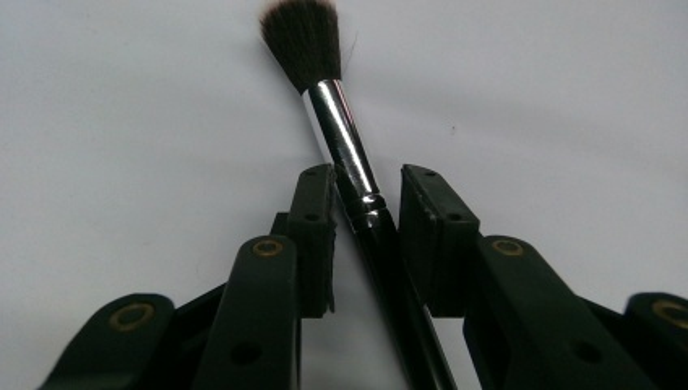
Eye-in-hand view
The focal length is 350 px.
Q: Please tell me the depth of the spot at [77, 125] as seen from the camera. Answer in centimetres. No need to be exact. Say it as you would aloud.
A: Ten centimetres.
Q: Is it the spot at [103, 264] or the spot at [575, 216] that's farther from the camera?
A: The spot at [575, 216].
Q: Camera distance of the spot at [107, 122], in centimetres? No need to be exact. Say it as you would aloud.
A: Ten centimetres.
Q: If I drew a straight line from the spot at [107, 122] to the spot at [103, 264], how long would it be, in centimetres? No need to be exact. Say it as you would aloud.
A: Four centimetres.
